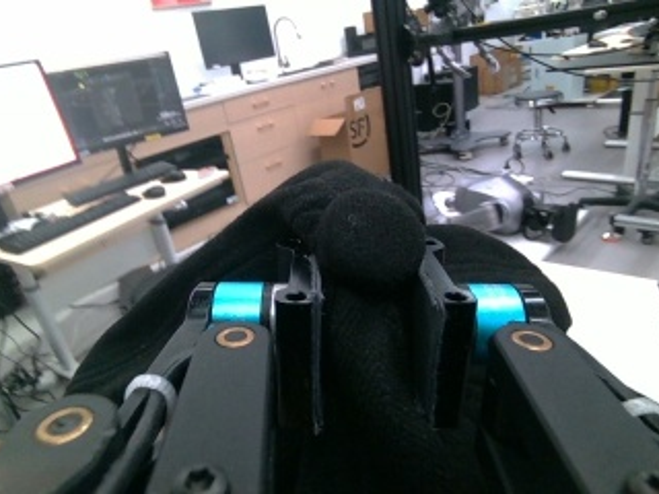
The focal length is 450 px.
How much is the distance from the cap at [371, 237] to the spot at [353, 371]? Report lengths in meters. Reply in plain English.
Just about 0.03 m.
For the spot at [33, 19] and the cap at [371, 237], whose distance to the camera is larger? Reply in plain English.
The farther one is the spot at [33, 19].
the depth at the spot at [505, 231]? Report lengths in meters. Reply in plain English.
Around 2.05 m.
what depth is the spot at [458, 161] at
Report lengths in meters. Reply in plain English.
About 3.44 m from the camera.
Could you estimate how far the spot at [592, 173] is from the camera? Report lengths in meters. Reply in plain English.
Depth: 2.77 m.
